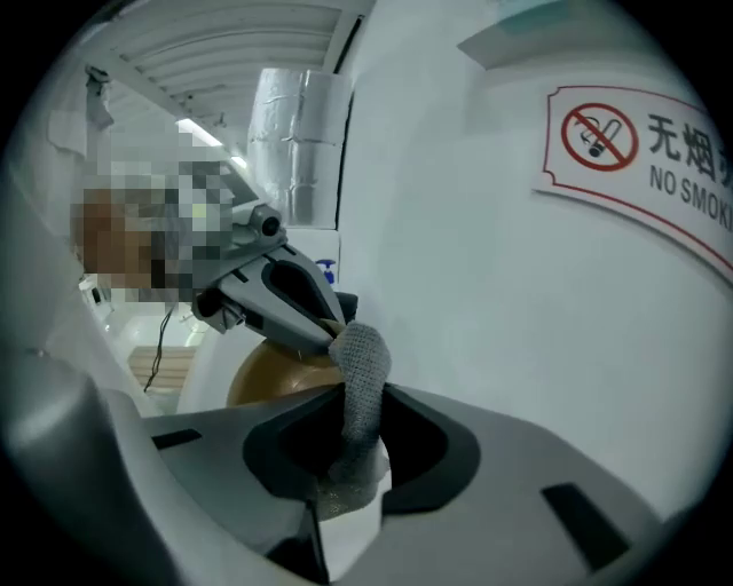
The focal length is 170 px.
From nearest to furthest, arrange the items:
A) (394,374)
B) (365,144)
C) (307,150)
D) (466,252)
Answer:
(466,252) → (394,374) → (365,144) → (307,150)

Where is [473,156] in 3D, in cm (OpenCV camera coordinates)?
(12.3, -16.2, 14.9)

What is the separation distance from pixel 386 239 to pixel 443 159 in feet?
0.605

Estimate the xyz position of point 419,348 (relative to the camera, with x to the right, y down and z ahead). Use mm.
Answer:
(82, 84, 260)

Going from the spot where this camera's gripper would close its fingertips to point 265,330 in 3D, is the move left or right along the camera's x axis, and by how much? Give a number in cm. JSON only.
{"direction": "left", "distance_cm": 7.0}

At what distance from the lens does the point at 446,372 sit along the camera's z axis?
20.7 centimetres

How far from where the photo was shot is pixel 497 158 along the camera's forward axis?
0.124m

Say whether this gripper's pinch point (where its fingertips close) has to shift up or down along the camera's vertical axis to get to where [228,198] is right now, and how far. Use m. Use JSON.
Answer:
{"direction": "up", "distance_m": 0.125}

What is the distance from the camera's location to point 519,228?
0.398 feet

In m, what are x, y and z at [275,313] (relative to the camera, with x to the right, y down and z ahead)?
(-0.066, 0.013, 0.115)

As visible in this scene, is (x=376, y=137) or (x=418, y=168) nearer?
(x=418, y=168)

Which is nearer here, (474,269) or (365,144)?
(474,269)

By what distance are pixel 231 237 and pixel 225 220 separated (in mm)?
16

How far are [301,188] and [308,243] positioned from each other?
0.220 metres

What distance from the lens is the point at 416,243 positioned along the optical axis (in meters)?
0.262

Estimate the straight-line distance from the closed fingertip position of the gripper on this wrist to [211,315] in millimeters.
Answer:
144

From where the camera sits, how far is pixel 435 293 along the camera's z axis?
0.229m

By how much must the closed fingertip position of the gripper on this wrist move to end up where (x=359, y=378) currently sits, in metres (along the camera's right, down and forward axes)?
(0.002, -0.007, -0.017)

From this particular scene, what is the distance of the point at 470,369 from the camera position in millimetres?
173

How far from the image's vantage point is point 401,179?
282mm

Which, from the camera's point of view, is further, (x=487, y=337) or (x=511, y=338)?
(x=487, y=337)

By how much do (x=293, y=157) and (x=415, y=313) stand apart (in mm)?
689

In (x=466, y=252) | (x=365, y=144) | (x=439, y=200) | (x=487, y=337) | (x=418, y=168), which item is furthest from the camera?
(x=365, y=144)

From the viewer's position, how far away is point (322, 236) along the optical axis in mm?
629

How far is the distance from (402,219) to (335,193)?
0.477 m

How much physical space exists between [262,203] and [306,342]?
12.5 centimetres

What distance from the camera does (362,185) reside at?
445 mm
